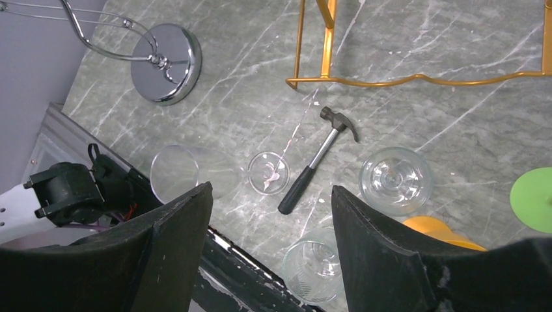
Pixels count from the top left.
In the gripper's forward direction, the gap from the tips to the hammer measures 20.5 cm.
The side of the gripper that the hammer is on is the right.
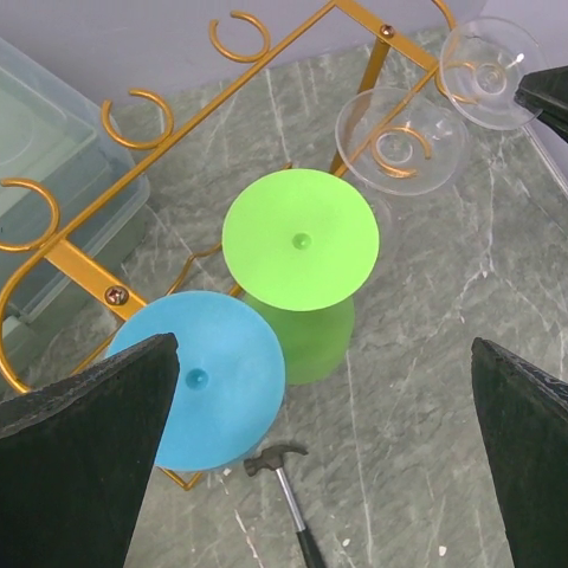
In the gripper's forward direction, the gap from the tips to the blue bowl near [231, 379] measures 2.6 cm.
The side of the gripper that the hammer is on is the left.
